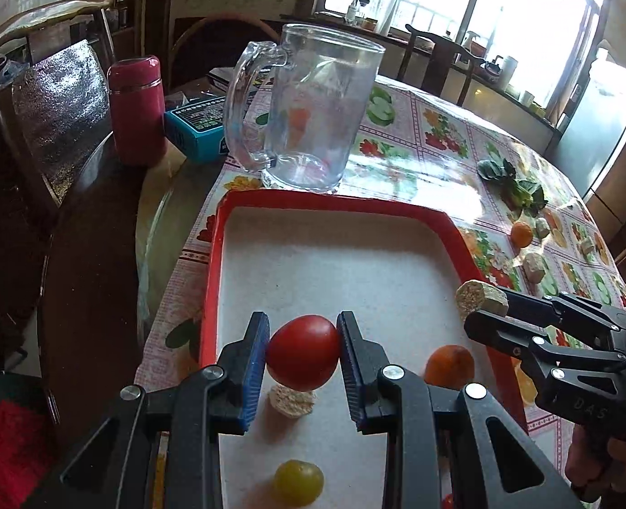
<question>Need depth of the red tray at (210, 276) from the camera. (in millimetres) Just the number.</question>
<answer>153</answer>
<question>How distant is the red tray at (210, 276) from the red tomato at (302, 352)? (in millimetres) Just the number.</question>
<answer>79</answer>
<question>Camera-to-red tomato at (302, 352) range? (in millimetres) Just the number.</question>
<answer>101</answer>
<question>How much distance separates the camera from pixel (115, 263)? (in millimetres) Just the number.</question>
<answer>203</answer>
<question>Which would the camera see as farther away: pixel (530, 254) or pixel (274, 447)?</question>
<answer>pixel (530, 254)</answer>
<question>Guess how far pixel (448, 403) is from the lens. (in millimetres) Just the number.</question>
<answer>68</answer>
